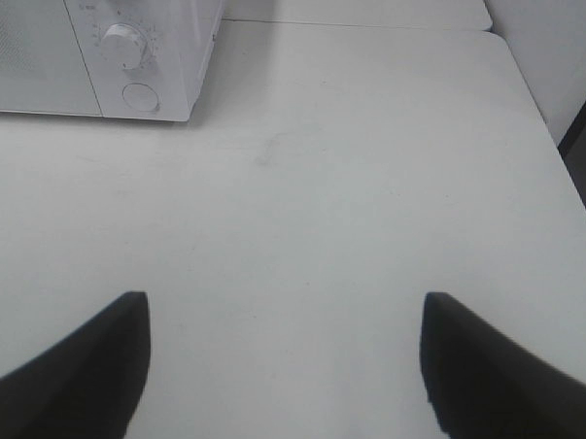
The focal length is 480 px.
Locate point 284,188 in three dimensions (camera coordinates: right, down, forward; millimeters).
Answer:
(-9, -30, 479)

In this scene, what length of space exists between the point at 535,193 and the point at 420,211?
12.2 centimetres

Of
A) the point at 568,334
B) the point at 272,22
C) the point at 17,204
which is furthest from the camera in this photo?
the point at 272,22

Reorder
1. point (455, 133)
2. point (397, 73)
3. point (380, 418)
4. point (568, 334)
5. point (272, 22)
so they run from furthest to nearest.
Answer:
point (272, 22)
point (397, 73)
point (455, 133)
point (568, 334)
point (380, 418)

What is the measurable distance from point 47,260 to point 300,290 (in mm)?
218

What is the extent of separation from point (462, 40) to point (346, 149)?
286 mm

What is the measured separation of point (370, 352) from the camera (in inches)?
14.73

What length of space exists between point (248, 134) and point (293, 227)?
0.456 ft

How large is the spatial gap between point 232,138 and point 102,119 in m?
0.148

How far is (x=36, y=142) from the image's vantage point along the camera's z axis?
51.1cm

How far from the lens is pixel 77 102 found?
0.502m

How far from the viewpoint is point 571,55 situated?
519mm

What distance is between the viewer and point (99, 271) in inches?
16.22

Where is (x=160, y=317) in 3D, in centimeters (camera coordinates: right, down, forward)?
(-10.5, 7.7, 38.8)

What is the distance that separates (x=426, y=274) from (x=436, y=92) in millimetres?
270

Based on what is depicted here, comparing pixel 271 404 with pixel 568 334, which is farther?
pixel 568 334

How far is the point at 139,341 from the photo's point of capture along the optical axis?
0.359 feet

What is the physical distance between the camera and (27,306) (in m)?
0.390

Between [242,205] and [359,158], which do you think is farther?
[359,158]

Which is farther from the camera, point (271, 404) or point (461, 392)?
point (271, 404)

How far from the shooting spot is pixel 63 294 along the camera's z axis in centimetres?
39.7

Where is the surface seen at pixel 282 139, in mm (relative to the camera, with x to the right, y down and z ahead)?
(-12, -88, 526)

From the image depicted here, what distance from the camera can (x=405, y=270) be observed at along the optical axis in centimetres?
42.2
